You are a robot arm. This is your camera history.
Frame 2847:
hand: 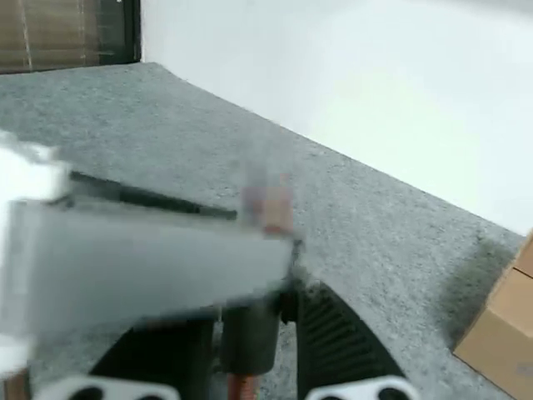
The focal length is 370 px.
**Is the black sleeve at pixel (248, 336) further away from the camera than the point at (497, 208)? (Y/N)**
N

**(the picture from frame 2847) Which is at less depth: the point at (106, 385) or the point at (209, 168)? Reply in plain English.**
When the point at (106, 385) and the point at (209, 168) are compared by distance to the camera, the closer is the point at (106, 385).

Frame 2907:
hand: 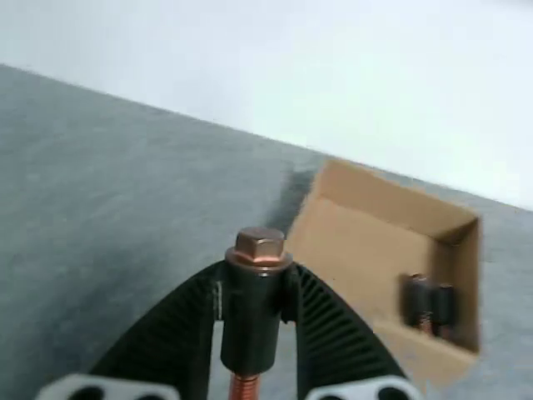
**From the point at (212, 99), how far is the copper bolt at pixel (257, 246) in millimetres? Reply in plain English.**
Measured point to point, the point at (212, 99) and the copper bolt at pixel (257, 246) are 385 mm apart.

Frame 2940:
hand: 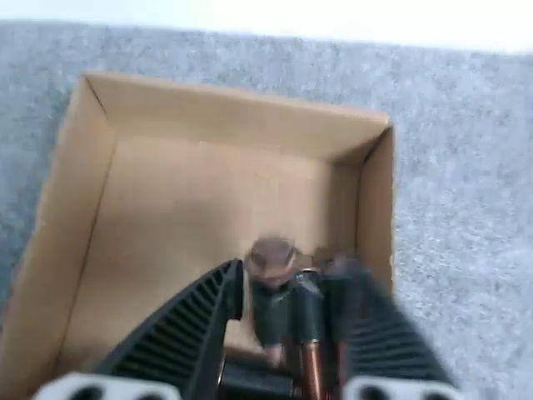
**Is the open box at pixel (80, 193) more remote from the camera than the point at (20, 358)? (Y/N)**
Y

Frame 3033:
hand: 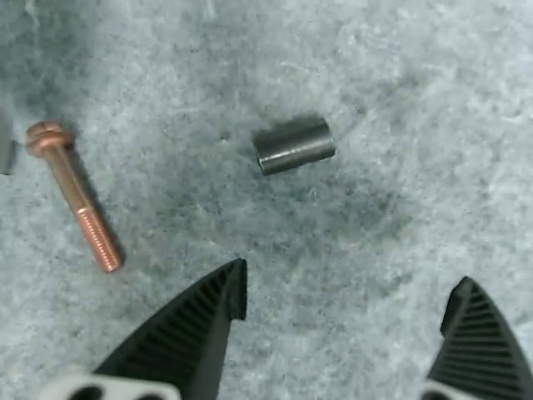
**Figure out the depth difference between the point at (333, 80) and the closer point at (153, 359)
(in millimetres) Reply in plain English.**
The extra depth of the point at (333, 80) over the point at (153, 359) is 97 mm.

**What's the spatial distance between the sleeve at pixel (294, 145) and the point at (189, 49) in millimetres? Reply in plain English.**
The sleeve at pixel (294, 145) and the point at (189, 49) sit about 75 mm from each other.

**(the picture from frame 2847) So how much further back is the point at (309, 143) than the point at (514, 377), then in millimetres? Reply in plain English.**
The point at (309, 143) is farther from the camera than the point at (514, 377) by 300 mm.

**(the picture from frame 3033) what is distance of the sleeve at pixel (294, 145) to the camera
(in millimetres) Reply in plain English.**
From the lens, the sleeve at pixel (294, 145) is about 162 mm away.

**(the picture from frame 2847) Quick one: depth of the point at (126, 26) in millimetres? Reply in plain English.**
The point at (126, 26) has a depth from the camera of 695 mm.

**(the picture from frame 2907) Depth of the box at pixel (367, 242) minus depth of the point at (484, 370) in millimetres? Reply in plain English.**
The box at pixel (367, 242) is farther from the camera than the point at (484, 370) by 77 mm.

